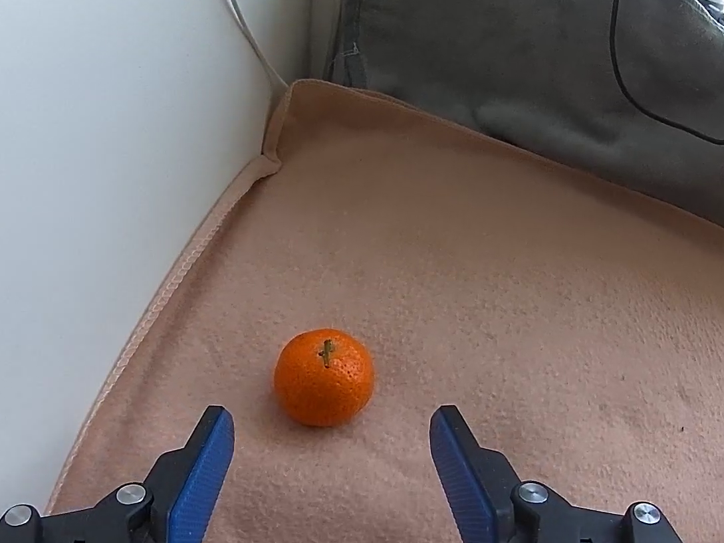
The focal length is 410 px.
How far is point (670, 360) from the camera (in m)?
0.180
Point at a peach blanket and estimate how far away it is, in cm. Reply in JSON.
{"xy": [472, 293], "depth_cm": 20.0}
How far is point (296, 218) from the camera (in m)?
0.225
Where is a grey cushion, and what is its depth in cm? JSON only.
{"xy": [573, 66], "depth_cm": 22.0}
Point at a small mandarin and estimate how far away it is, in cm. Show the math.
Position in the image: (324, 375)
Opposite edges: (271, 378), (375, 378)
Apparent size = 375 − 271 = 104 px
Physical size ≈ 3.8 cm
Distance from the camera = focal length × physical size / apparent size = 410 × 3.8 / 104 = 15.0 cm
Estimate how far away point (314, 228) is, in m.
0.221
